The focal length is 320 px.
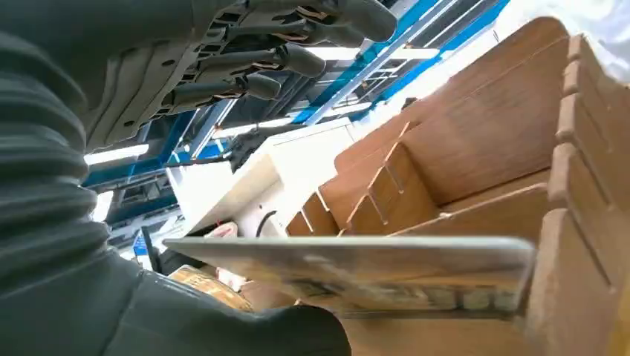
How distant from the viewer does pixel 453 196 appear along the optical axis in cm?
19.6

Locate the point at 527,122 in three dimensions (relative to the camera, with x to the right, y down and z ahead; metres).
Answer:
(0.104, -0.032, 0.162)

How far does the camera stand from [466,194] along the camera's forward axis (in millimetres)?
191

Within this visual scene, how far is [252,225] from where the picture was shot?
999mm

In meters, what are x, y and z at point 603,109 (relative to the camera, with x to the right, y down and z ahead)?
(0.097, -0.026, 0.110)

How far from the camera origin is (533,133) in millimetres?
162

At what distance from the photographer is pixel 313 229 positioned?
26.8cm

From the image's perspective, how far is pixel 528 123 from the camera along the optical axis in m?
0.162

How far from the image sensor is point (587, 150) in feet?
0.290

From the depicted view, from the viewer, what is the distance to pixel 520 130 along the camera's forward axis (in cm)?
16.5

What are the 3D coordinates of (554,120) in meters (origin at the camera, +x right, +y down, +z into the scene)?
(0.113, -0.031, 0.155)

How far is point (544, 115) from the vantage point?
15.7cm
